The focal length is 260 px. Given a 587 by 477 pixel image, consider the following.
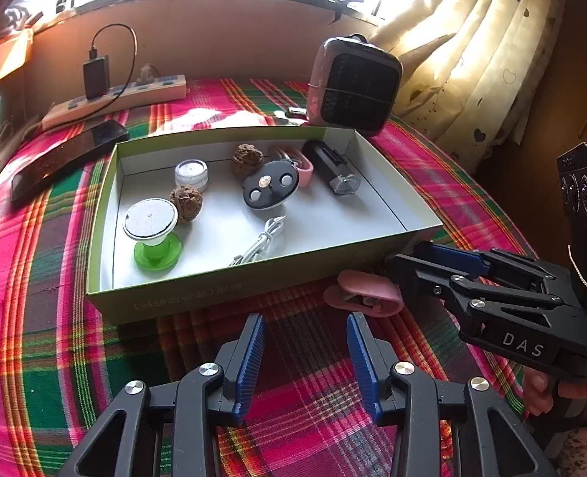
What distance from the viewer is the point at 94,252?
0.107 meters

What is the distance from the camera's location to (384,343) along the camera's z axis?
89 mm

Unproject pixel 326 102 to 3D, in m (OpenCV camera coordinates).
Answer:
(0.040, -0.171, 0.289)

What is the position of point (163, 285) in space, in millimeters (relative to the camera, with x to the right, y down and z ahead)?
(-60, 21, 106)

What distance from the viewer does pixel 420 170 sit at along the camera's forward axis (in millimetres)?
325

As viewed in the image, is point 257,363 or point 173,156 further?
point 173,156

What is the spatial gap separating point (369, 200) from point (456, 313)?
154 mm

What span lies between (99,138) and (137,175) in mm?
101

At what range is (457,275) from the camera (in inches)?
4.65

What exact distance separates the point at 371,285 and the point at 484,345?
0.078 m

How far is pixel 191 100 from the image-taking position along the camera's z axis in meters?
0.336

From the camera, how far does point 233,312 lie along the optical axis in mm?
142

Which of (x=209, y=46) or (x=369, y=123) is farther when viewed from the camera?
(x=209, y=46)

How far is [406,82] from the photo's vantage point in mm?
510

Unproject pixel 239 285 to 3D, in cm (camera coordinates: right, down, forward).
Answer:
(-2.8, 2.4, 13.2)

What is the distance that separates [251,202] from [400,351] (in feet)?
0.487

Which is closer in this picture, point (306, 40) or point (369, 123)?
point (369, 123)

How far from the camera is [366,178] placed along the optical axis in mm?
260

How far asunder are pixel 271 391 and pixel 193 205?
0.406ft

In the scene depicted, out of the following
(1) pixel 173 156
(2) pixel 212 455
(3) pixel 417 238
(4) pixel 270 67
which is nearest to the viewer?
(2) pixel 212 455

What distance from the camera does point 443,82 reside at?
49.2cm

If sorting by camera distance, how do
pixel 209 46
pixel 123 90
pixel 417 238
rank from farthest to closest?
pixel 209 46
pixel 123 90
pixel 417 238

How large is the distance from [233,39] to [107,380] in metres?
0.579
